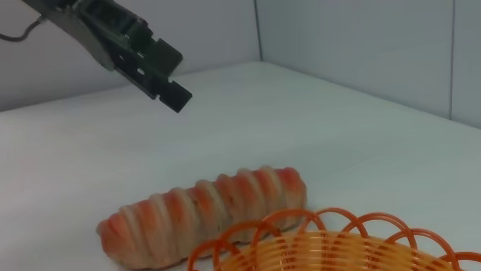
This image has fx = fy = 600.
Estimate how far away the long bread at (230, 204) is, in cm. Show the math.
Real span ~ 14.2 cm
Edges: (105, 252), (300, 178)
Span in pixels = sqrt((300 - 105)**2 + (252 - 178)**2) = 209 px
Distance from the camera = focal length * real span / span in pixels = 600 * 14.2 / 209 = 40.8 cm
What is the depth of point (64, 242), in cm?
45.2
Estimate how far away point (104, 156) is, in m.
0.616
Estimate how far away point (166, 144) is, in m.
0.636
